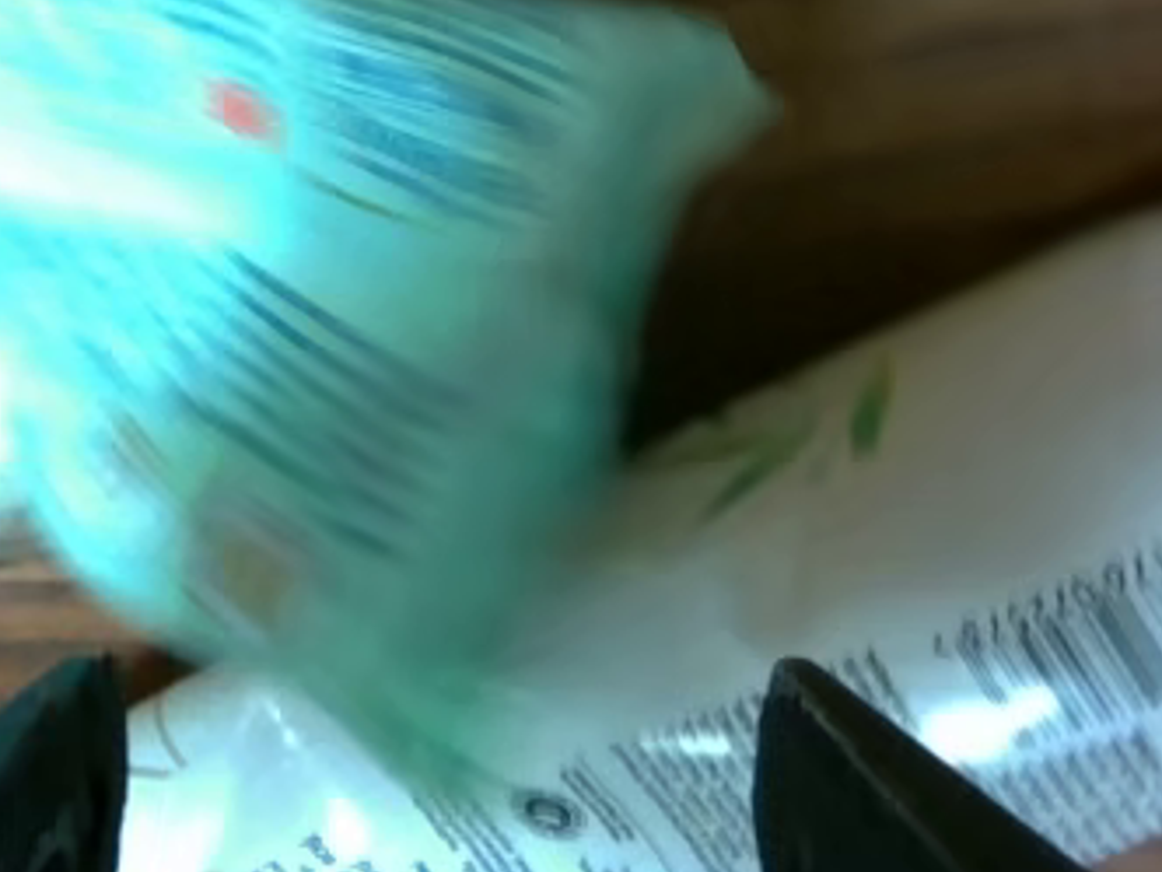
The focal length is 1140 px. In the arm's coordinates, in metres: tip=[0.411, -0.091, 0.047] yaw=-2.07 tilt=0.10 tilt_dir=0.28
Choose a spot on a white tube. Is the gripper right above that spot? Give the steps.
White tube: at (1009, 625)
Going straight down, the gripper lands at: (454, 556)
Offset right in the image ≈ 0.050 m
Offset up in the image ≈ 0.004 m
Image right, in the arm's axes = (cos(yaw), sin(yaw)) = (cos(-2.07), sin(-2.07)) = (-0.479, -0.878)
Image up, in the arm's axes = (-sin(yaw), cos(yaw)) = (0.878, -0.479)
Move = offset right × image right + offset up × image up = 0.050 × (-0.479, -0.878) + 0.004 × (0.878, -0.479) = (-0.020, -0.046) m
Target = tip + move = (0.411, -0.091) + (-0.020, -0.046) = (0.391, -0.137) m
Length of the move = √((-0.020)² + (-0.046)²) = 0.050 m
Lined up (within 0.02 m)? 0.050 ≥ 0.02, so no
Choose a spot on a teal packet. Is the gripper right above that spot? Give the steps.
Teal packet: at (29, 204)
Going straight down, the gripper lands at: (454, 556)
Offset right in the image ≈ -0.048 m
Offset up in the image ≈ 0.033 m
Image right, in the arm's axes = (cos(yaw), sin(yaw)) = (cos(-2.07), sin(-2.07)) = (-0.479, -0.878)
Image up, in the arm's axes = (-sin(yaw), cos(yaw)) = (0.878, -0.479)
Move = offset right × image right + offset up × image up = -0.048 × (-0.479, -0.878) + 0.033 × (0.878, -0.479) = (0.052, 0.026) m
Target = tip + move = (0.411, -0.091) + (0.052, 0.026) = (0.463, -0.065) m
Length of the move = √(0.052² + 0.026²) = 0.058 m
Lined up (within 0.02 m)? 0.058 ≥ 0.02, so no
